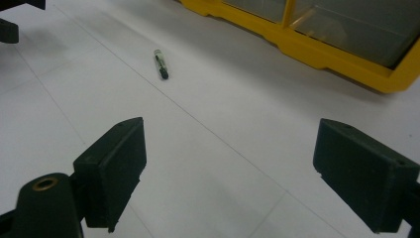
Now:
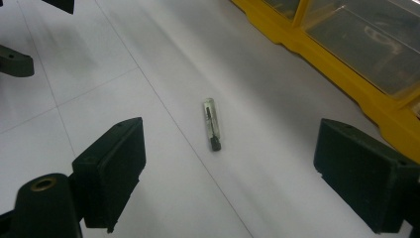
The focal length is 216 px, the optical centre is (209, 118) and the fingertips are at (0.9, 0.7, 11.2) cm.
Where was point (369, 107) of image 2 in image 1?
[268, 33]
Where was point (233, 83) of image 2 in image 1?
[175, 42]
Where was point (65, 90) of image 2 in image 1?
[43, 66]
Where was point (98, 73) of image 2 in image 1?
[69, 53]
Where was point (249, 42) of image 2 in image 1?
[185, 19]
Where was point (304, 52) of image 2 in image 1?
[224, 14]
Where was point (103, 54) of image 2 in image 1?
[72, 41]
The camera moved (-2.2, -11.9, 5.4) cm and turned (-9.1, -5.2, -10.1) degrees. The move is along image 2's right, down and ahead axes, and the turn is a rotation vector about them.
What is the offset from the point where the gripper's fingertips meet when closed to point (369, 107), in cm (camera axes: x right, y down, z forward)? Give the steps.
In image 1: (268, 33)
Lens distortion: small
Corrected for the turn = (268, 33) rotated by (9.1, 5.2, 10.1) degrees = (314, 2)
Parallax in y = 2 - 107 = -105 px
Pixels from centre = 2 - 118 = -116 px
Depth = (focal length * move down - pixels from centre * move ahead) / parallax = (216 * (-11.9) - (-116) * 5.4) / (-105) = (-2570.4 - (-626.4)) / (-105) = -1944 / (-105) = 18.5 cm
Right of the camera ≈ 13.9 cm
Down from the camera ≈ -1.0 cm
From the fingertips = (right, down, depth) - fingertips = (13.9, -1.0, 18.5) - (0.9, 0.7, 11.2) = (13.0, -1.7, 7.3) cm
Between the fingers? no
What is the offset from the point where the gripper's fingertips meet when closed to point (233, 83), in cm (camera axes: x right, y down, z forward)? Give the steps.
In image 1: (175, 42)
Lens distortion: small
Corrected for the turn = (175, 42) rotated by (9.1, 5.2, 10.1) degrees = (211, -2)
Parallax in y = -2 - 83 = -85 px
Pixels from centre = -2 - 118 = -120 px
Depth = (focal length * move down - pixels from centre * move ahead) / parallax = (216 * (-11.9) - (-120) * 5.4) / (-85) = (-2570.4 - (-648)) / (-85) = -1922.4 / (-85) = 22.6 cm
Right of the camera = (x - centre x) * depth / focal length = (233 - 209) * 22.6 / 216 = 2.5 cm
Down from the camera = (y - centre y) * depth / focal length = (83 - 118) * 22.6 / 216 = -3.7 cm
From the fingertips = (right, down, depth) - fingertips = (2.5, -3.7, 22.6) - (0.9, 0.7, 11.2) = (1.6, -4.4, 11.4) cm
Between the fingers? no
